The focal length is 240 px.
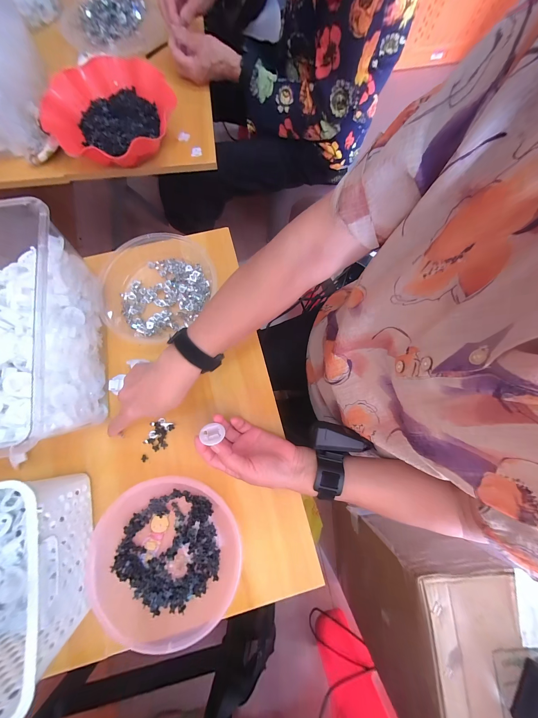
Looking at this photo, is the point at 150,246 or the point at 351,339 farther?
the point at 150,246

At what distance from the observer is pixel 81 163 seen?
0.466 meters

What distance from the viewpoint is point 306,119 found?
525 mm

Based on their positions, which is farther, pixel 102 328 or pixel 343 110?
pixel 343 110

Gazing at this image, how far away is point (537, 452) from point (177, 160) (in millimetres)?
672

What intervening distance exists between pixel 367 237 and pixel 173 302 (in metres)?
0.321

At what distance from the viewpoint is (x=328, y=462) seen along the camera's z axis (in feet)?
1.045

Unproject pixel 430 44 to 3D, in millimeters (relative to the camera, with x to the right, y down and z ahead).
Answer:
(840, -1637, 1255)

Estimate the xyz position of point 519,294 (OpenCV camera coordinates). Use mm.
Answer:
(166, -43, 159)

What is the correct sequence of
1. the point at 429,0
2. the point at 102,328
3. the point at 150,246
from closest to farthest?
the point at 102,328, the point at 150,246, the point at 429,0

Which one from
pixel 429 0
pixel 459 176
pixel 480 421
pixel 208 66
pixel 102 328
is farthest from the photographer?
pixel 429 0

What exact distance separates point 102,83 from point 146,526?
794mm

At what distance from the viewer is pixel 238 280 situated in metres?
0.266

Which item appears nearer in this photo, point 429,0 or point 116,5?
point 116,5

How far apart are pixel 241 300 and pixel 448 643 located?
21.41 inches

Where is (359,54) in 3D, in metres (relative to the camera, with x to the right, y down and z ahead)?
(0.162, -0.544, 0.431)

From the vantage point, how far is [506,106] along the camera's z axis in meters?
0.133

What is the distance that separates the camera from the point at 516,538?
22.1 centimetres

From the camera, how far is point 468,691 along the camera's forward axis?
322mm

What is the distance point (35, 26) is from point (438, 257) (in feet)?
3.319

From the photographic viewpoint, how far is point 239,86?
0.518 metres

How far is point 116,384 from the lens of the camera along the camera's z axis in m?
0.374

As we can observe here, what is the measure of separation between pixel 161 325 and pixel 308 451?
30.7cm
